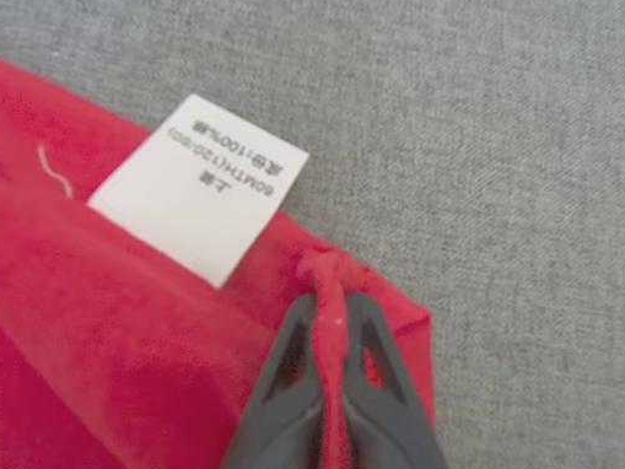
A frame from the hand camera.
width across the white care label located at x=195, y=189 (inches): 1.1
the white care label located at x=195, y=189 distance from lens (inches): 4.3
